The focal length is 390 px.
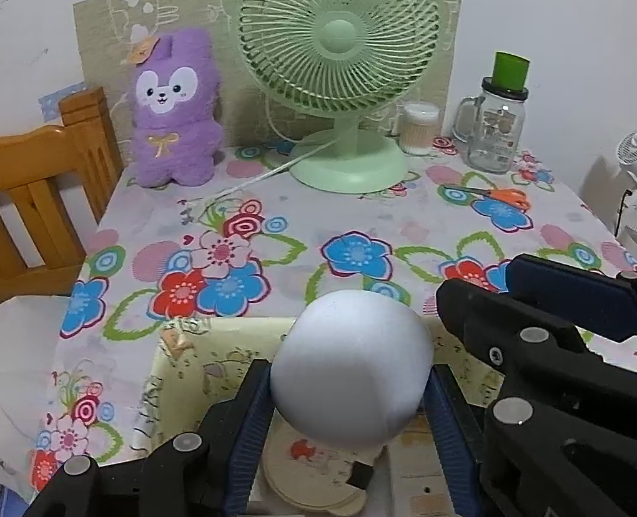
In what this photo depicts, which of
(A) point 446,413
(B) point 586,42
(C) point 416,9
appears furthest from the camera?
(B) point 586,42

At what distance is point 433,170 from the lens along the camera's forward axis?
544 millimetres

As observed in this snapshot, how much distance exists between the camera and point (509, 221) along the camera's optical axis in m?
0.454

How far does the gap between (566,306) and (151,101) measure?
509mm

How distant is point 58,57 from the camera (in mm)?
431

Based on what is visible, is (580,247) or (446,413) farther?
(580,247)

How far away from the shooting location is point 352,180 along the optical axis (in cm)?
49.1

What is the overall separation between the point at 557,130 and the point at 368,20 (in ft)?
1.908

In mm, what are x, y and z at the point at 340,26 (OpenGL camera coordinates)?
(16, 218, -313)

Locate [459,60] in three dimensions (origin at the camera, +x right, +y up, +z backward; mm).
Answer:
(233, 339, -557)

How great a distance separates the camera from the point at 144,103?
449mm

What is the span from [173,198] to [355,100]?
0.273 m

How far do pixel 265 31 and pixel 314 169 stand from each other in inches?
8.24

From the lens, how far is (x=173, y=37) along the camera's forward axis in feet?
1.476

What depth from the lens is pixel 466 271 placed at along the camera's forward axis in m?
0.384

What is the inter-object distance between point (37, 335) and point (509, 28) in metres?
0.857

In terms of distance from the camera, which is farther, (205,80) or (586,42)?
(586,42)

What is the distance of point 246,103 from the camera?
1.833ft

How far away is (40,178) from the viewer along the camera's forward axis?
1.695 ft

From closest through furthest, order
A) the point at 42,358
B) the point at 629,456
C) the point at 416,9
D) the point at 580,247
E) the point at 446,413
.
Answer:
the point at 629,456
the point at 446,413
the point at 416,9
the point at 42,358
the point at 580,247

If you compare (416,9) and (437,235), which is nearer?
(416,9)

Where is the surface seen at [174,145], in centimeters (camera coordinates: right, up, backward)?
(-19.2, 15.0, -47.0)

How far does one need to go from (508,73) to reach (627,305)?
48.9 cm
